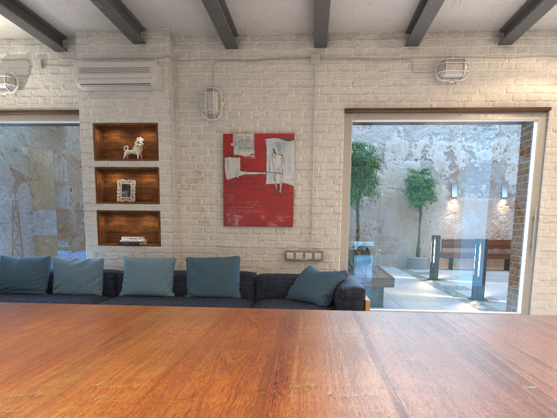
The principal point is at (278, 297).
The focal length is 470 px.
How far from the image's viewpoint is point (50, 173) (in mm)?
5264

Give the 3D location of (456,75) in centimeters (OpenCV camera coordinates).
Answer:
(172, -215, 459)

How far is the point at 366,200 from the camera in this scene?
5.06 m

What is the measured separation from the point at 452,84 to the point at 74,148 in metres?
4.03

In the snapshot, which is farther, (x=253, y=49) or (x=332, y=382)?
(x=253, y=49)

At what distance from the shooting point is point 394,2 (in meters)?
4.10

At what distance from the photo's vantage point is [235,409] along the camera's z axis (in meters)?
0.56

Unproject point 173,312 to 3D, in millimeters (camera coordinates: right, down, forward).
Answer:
(-258, 36, 1161)

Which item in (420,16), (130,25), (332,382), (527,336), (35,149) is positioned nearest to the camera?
(332,382)

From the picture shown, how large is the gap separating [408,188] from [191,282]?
246cm

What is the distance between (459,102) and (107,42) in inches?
141

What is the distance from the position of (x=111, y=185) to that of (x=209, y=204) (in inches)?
42.7

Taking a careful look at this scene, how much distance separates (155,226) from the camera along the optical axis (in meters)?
5.17

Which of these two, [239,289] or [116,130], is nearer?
[239,289]

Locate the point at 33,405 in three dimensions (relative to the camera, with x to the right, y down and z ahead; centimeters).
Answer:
(-29, 13, 56)

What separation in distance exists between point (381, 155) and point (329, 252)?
1.15 meters

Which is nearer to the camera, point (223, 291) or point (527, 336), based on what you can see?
point (527, 336)

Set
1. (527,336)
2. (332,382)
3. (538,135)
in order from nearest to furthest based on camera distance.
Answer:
(332,382)
(527,336)
(538,135)

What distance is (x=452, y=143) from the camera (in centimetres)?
491

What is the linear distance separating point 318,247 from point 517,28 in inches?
105

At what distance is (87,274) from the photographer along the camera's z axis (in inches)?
185

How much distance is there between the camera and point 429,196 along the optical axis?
5.00 meters

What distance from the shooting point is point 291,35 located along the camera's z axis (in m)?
4.77
